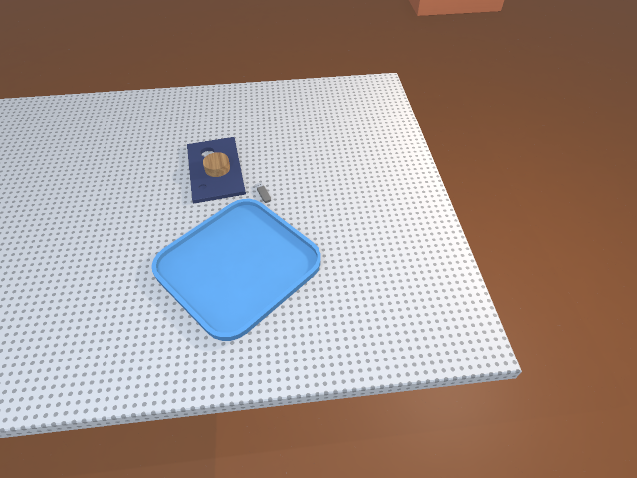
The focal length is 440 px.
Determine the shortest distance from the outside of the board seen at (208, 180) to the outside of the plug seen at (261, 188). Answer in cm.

2 cm

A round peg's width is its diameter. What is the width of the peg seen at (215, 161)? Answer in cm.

5 cm

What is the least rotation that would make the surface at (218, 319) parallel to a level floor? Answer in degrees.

0 deg

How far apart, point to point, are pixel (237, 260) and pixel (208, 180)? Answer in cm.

21 cm

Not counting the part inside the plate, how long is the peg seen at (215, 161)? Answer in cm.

2 cm

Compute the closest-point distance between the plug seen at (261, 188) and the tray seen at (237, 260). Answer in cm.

1 cm

